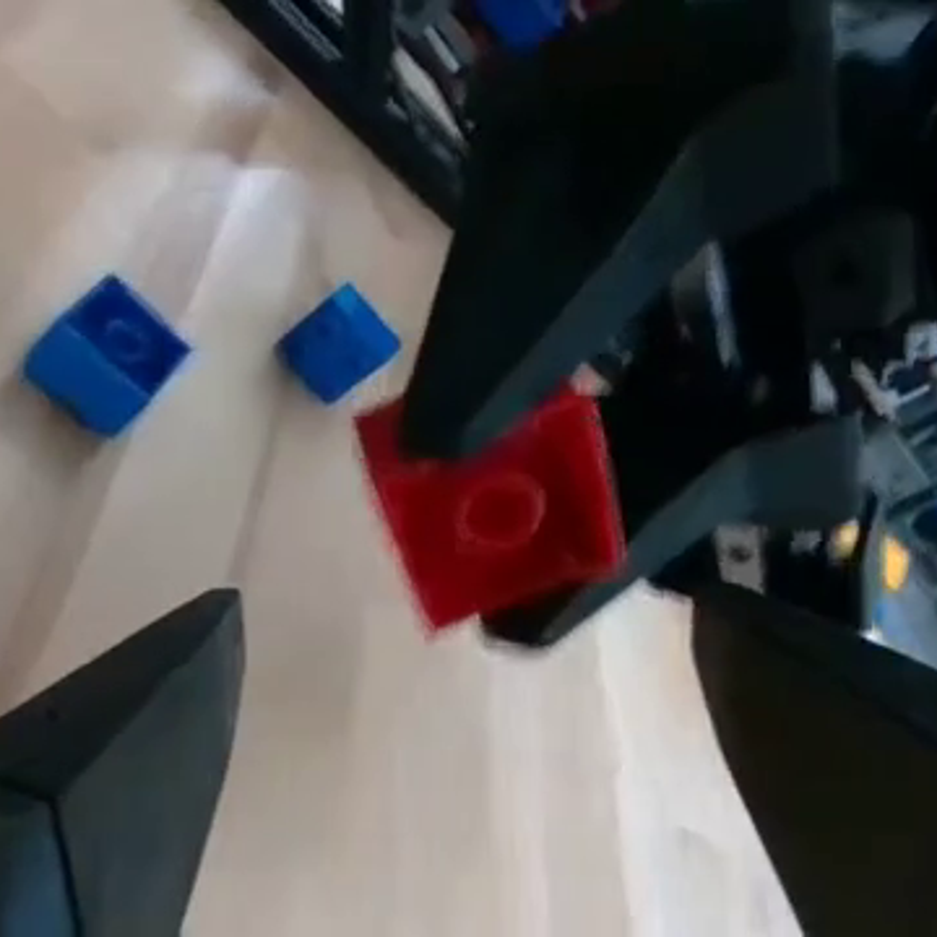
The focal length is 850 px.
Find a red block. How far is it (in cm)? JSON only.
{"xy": [495, 508], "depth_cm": 12.1}
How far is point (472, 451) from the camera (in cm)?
11.2
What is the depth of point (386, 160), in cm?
48.2
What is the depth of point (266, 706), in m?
0.231
